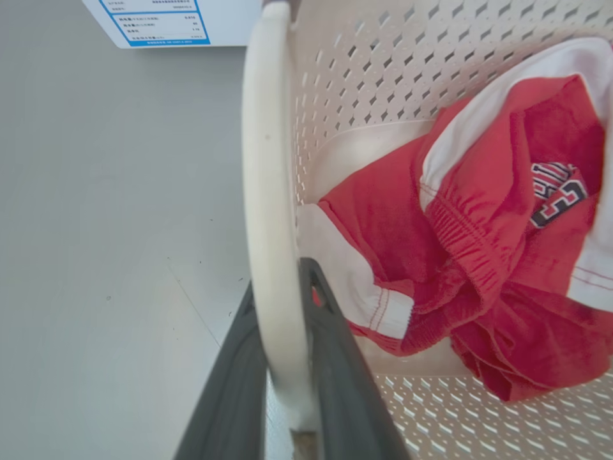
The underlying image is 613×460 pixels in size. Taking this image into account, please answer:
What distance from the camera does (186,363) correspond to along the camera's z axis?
220 mm

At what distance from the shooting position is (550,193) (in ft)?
0.599

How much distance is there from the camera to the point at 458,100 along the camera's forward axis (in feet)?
0.618

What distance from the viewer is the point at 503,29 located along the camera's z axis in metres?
0.157

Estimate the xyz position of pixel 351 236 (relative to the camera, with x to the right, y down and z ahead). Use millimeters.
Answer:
(27, 3, 189)

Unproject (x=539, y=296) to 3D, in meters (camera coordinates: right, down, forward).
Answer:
(0.130, 0.037, 0.177)

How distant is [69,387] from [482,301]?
0.904 ft

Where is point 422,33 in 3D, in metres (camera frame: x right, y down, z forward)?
(0.058, -0.099, 0.153)

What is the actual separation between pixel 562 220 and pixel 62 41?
0.376 meters

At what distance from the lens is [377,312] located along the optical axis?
0.161 m

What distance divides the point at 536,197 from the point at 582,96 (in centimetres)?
6.3

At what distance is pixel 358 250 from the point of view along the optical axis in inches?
6.51

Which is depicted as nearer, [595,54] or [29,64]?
[595,54]

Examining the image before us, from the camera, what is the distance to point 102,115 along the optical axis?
23.1 centimetres

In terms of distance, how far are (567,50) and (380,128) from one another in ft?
0.355

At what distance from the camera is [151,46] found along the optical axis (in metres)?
0.231

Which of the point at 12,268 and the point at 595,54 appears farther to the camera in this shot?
the point at 12,268

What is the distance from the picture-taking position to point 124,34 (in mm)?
220

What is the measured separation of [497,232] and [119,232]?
243 millimetres

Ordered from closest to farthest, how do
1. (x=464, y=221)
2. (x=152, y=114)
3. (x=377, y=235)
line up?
(x=464, y=221) → (x=377, y=235) → (x=152, y=114)

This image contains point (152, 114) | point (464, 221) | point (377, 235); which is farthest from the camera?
point (152, 114)

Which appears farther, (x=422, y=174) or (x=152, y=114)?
(x=152, y=114)
